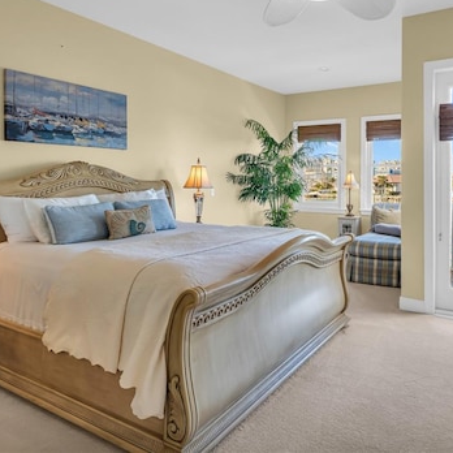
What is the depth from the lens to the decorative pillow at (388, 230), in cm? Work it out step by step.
Edges: (372, 226), (401, 231)
True size across the line of sight ≈ 38.9 cm
Size in pixels = √((401 − 372)² + (231 − 226)²) = 29 px
Focal length ≈ 410 px
Depth = focal length × true size / size in pixels = 410 × 38.9 / 29 = 550.0 cm
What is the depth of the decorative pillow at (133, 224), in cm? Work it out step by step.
Edges: (106, 225), (152, 217)
True size across the line of sight ≈ 36.1 cm
Size in pixels = √((152 − 106)² + (225 − 217)²) = 47 px
Depth = focal length × true size / size in pixels = 410 × 36.1 / 47 = 314.9 cm
